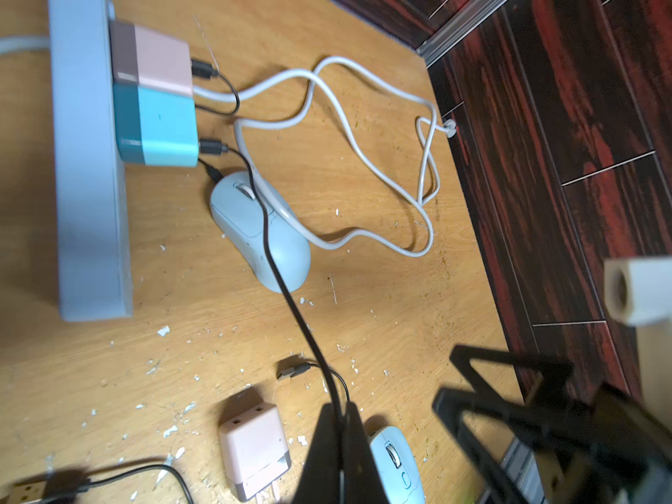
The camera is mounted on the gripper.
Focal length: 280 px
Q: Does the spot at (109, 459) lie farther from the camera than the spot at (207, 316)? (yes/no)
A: no
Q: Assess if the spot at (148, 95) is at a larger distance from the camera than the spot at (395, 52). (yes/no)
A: no
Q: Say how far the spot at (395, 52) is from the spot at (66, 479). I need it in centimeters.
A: 64.1cm
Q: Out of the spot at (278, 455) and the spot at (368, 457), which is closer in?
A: the spot at (368, 457)
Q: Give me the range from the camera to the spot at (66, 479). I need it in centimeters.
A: 15.3cm
